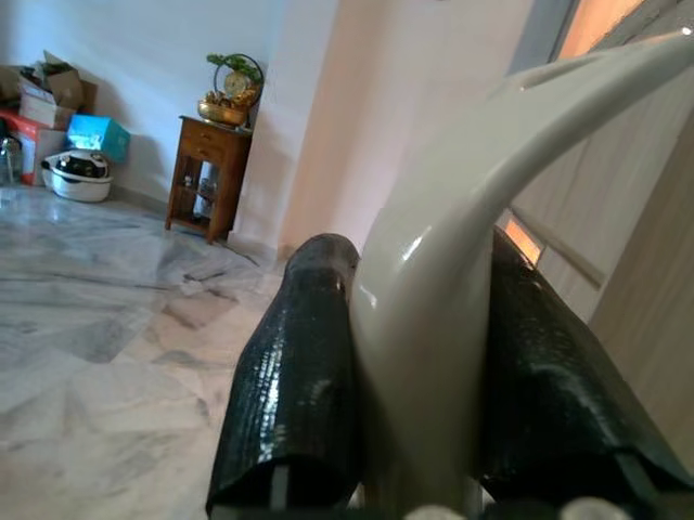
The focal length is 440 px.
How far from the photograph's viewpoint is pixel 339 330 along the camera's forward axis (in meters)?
0.063

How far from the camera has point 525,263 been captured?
0.227 feet

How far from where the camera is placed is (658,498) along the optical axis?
6.6cm

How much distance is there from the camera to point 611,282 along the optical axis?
0.651 m

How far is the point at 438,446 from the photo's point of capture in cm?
6.1

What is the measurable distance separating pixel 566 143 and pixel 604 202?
928mm

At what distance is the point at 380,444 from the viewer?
6.2cm

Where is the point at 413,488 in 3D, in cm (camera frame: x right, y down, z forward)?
(1.0, 3.4, 6.3)

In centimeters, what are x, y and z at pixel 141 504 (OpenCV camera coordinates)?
(-43.0, 52.5, 91.5)

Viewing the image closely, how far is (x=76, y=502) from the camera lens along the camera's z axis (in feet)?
2.900

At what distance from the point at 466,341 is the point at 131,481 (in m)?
1.132

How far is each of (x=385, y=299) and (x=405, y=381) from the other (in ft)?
0.037

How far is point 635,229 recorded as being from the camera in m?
0.661

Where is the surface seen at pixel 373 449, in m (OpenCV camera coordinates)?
(0.004, 0.028, 0.062)

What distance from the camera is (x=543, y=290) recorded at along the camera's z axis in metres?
0.065
